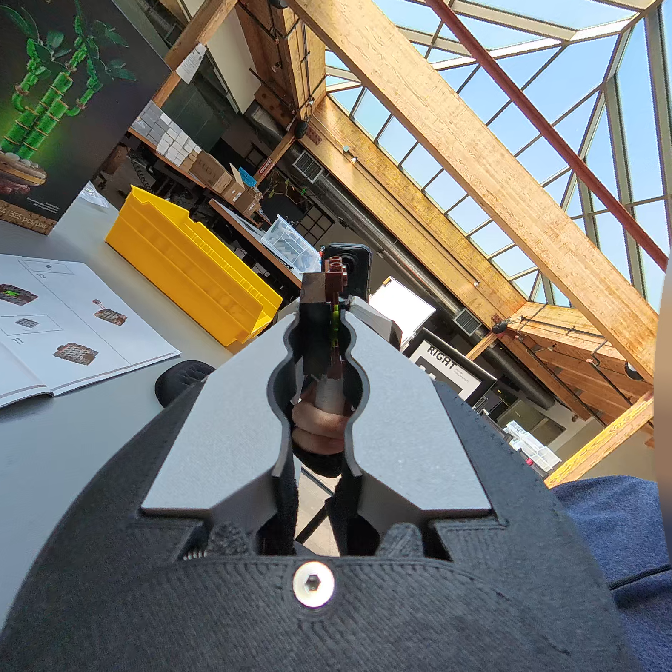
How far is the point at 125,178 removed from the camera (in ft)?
14.816

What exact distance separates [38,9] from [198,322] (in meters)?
0.387

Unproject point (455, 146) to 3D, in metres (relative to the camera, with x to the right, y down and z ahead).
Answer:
(1.416, -2.261, 4.248)

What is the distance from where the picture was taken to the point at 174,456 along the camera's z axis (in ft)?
0.237

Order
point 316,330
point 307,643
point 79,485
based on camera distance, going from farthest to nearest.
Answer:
point 79,485 → point 316,330 → point 307,643

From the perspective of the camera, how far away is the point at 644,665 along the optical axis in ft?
0.649

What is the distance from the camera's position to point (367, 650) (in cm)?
4.3

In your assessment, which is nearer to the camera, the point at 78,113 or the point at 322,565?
the point at 322,565

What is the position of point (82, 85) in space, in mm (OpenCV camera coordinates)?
(-265, -260, 356)

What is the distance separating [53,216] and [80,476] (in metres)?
0.367

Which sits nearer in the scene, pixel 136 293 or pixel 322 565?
pixel 322 565

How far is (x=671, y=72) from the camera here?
4703 millimetres

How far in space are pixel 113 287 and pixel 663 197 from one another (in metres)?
7.174

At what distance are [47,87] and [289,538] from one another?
484 mm

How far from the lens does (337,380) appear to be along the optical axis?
252 millimetres

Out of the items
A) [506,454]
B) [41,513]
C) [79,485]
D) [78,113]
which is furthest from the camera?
[78,113]

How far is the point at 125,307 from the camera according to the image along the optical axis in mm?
440

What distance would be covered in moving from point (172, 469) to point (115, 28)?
47.4cm

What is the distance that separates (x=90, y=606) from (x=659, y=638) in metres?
0.313

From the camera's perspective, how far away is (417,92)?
13.527ft

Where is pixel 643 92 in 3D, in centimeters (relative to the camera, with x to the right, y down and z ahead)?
(422.1, -333.7, 499.8)

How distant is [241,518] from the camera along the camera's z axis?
66 mm
